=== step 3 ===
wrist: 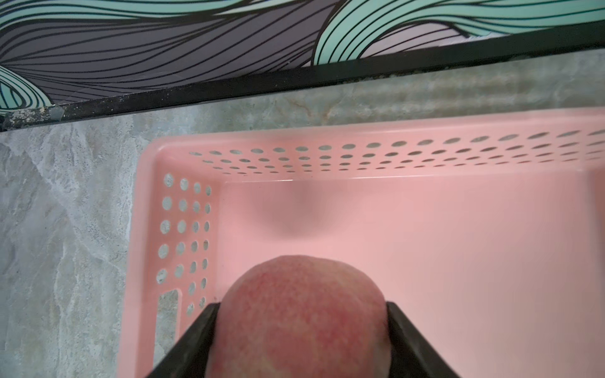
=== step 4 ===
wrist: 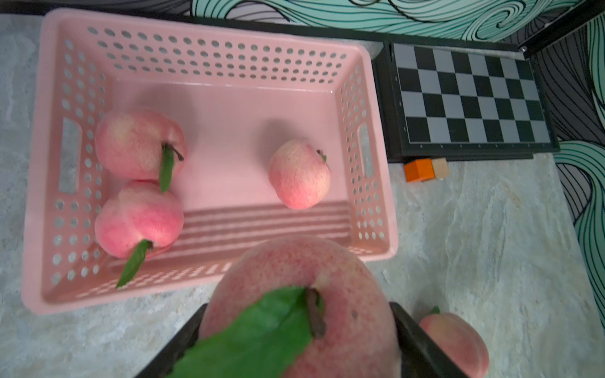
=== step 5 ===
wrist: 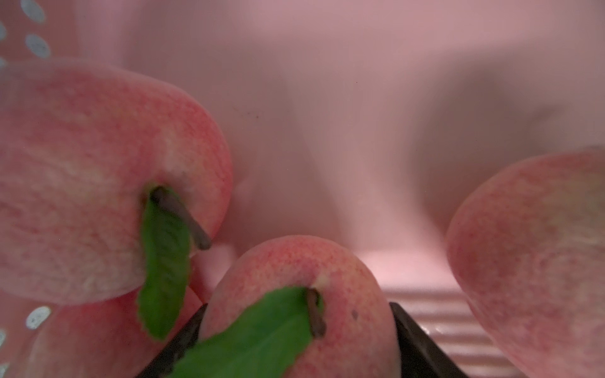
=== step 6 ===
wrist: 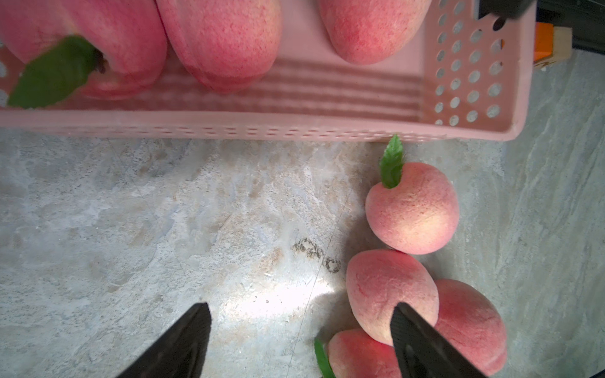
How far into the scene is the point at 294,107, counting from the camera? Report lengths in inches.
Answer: 8
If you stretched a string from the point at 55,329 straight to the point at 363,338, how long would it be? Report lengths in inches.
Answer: 10
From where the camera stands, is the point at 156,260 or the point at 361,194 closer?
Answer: point at 156,260
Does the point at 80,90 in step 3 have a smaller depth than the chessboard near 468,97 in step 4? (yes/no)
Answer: Yes.
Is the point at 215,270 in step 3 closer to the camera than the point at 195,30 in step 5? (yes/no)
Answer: No.
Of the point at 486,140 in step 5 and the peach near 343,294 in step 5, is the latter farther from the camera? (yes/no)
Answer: No.
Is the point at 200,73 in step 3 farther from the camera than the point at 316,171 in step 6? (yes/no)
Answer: Yes.
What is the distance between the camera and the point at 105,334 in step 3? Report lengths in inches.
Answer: 8
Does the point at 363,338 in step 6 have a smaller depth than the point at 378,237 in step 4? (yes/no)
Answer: Yes.
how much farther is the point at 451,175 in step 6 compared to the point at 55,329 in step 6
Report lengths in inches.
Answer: 3
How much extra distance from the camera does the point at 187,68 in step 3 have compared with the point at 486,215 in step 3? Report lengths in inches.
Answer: 2
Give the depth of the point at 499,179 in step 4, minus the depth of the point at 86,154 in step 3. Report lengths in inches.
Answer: 6
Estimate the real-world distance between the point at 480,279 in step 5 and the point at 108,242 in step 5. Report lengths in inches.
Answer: 5
